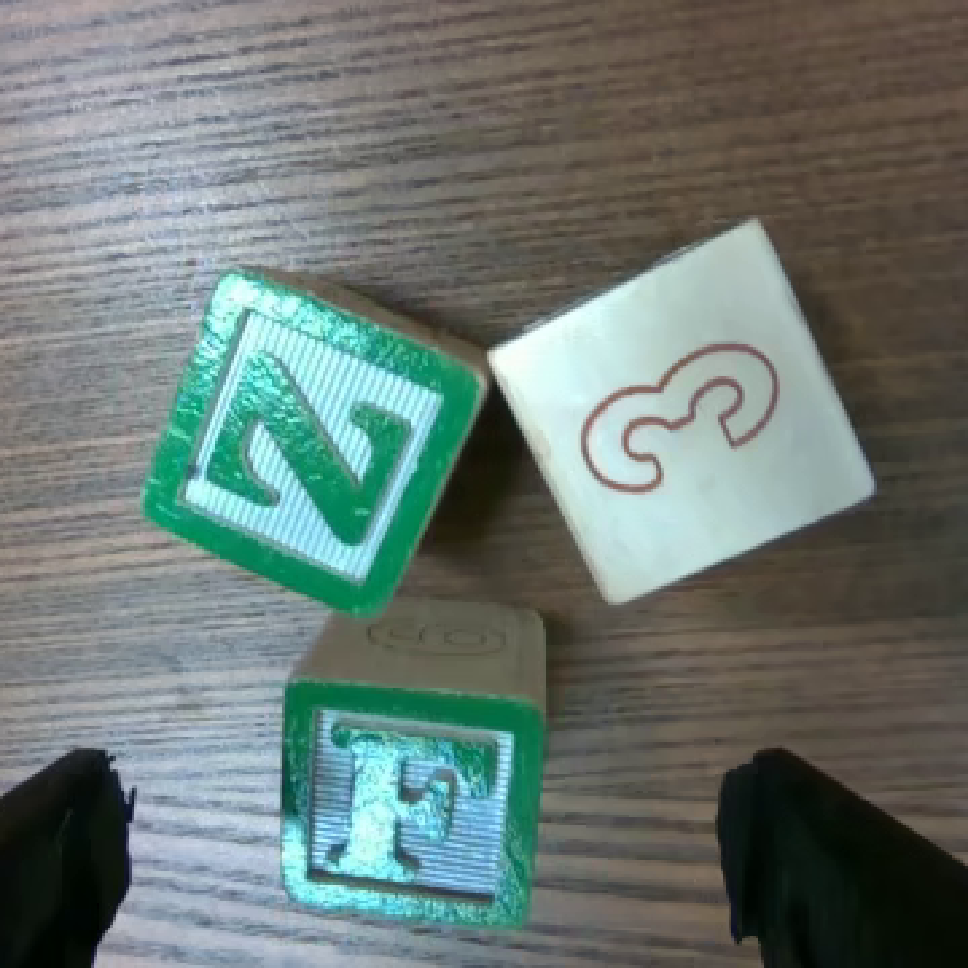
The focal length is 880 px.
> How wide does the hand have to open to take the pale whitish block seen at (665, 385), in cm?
Around 2.9 centimetres.
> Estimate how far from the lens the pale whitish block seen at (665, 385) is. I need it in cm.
Around 8.6 centimetres.
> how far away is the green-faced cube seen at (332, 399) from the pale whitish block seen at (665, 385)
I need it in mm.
Around 34 millimetres.
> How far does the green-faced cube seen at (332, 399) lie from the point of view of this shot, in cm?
Around 9.1 centimetres.
